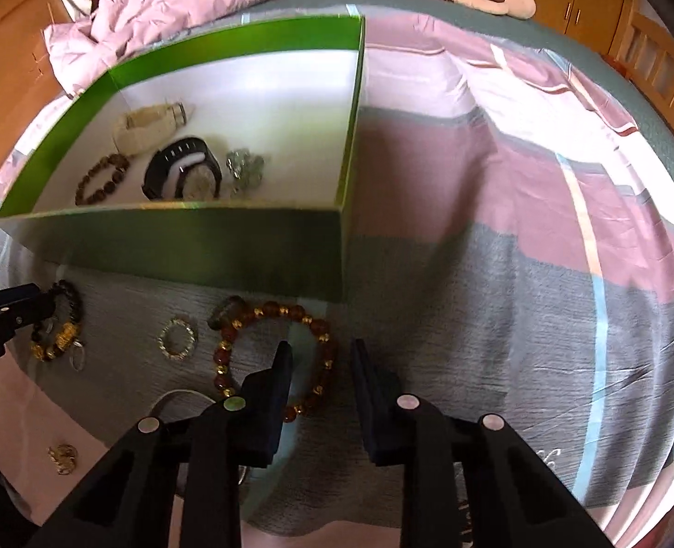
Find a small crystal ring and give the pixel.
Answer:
(178, 339)

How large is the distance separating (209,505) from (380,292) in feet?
0.39

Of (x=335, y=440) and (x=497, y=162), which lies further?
(x=497, y=162)

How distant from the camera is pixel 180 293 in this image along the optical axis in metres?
0.14

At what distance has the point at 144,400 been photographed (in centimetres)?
11.7

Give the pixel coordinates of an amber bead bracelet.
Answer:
(275, 360)

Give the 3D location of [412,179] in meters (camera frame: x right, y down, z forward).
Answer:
(0.048, -0.059, 0.170)

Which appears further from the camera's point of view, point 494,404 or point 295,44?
point 295,44

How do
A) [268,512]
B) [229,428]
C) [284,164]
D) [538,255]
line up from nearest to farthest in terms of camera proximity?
1. [229,428]
2. [268,512]
3. [538,255]
4. [284,164]

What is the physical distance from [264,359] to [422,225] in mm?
110

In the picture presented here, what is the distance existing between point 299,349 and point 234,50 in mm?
249

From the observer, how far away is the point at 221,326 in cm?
13.3

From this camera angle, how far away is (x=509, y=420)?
0.360ft

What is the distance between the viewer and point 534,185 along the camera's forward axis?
170 millimetres

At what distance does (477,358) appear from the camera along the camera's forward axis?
0.12m

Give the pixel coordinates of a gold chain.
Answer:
(61, 458)

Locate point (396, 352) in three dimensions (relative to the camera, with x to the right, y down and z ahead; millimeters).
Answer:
(27, 36, 126)

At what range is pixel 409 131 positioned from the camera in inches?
7.49

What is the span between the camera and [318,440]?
0.11m

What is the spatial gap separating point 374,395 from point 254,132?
198 mm

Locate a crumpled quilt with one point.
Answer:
(154,16)
